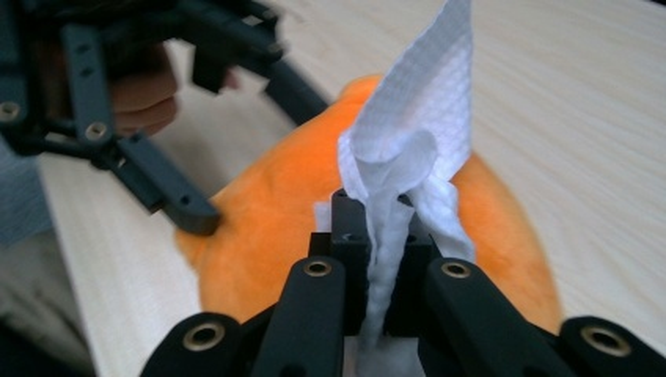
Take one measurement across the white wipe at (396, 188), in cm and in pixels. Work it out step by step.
Real size ≈ 3.3 cm
Opposite edges: (346, 189), (455, 187)
Apparent size = √((455 − 346)² + (189 − 187)²) = 109 px
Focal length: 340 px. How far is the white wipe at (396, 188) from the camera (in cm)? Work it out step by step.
Distance from the camera = focal length × real size / apparent size = 340 × 3.3 / 109 = 10.3 cm
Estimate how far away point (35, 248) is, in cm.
29.6
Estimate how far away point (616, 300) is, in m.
0.181
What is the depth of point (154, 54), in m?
0.184
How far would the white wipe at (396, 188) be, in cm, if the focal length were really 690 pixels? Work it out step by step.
Distance from the camera = focal length × real size / apparent size = 690 × 3.3 / 109 = 20.9 cm
